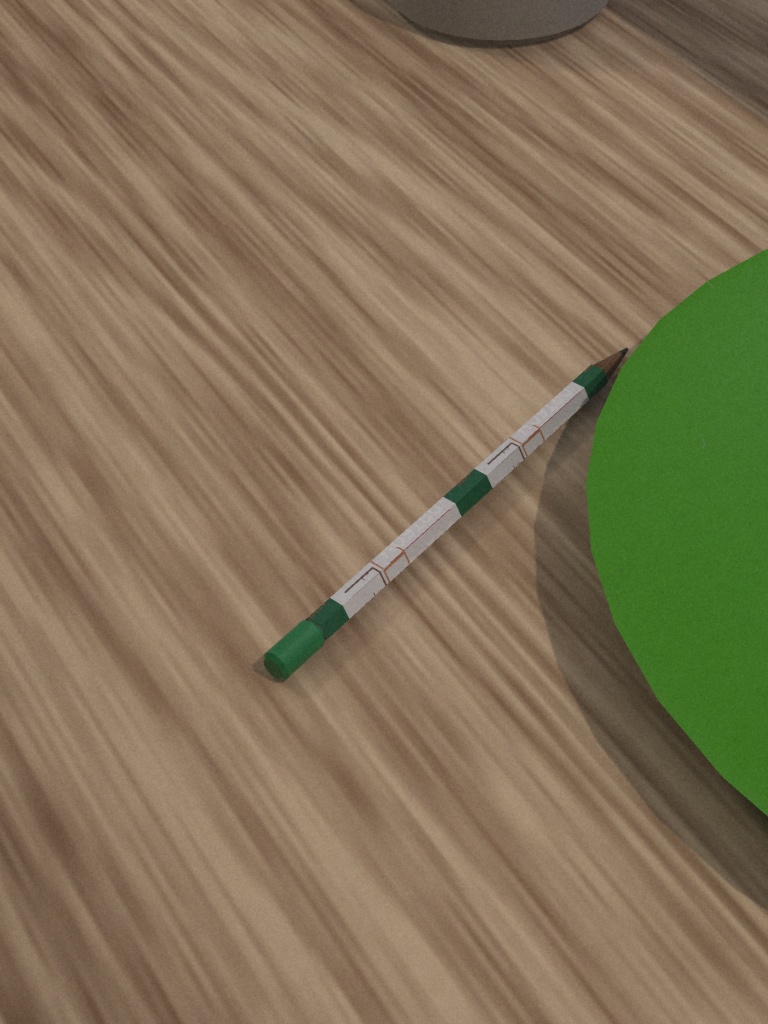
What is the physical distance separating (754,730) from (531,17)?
29.0cm

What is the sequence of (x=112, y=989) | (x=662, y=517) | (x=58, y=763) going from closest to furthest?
(x=112, y=989) → (x=58, y=763) → (x=662, y=517)

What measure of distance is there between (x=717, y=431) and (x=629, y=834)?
0.109m

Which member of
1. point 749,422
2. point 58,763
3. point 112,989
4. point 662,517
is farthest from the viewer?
point 749,422

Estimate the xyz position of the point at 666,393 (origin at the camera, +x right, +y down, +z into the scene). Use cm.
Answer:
(6.7, -2.8, 39.3)

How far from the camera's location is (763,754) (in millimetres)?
318

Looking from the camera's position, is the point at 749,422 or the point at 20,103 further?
the point at 20,103

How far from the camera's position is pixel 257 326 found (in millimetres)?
439

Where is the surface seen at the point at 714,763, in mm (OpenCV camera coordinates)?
(62, 47, 313)

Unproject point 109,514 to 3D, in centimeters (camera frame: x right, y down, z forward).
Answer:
(-6.4, 0.1, 39.0)

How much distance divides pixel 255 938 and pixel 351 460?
5.17 inches

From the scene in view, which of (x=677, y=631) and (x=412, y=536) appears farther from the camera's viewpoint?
(x=412, y=536)

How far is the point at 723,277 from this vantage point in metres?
0.420

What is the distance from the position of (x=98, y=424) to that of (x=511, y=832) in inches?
6.08

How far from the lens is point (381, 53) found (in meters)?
0.538

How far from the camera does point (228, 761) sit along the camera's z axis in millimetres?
339

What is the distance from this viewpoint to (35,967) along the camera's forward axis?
1.006 feet

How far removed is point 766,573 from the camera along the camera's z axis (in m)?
0.364

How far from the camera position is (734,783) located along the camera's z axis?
31.0 centimetres

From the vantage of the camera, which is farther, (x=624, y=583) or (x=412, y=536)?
(x=412, y=536)

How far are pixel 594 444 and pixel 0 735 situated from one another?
145mm

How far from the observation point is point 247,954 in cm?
30.8

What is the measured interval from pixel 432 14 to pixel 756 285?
0.575 ft
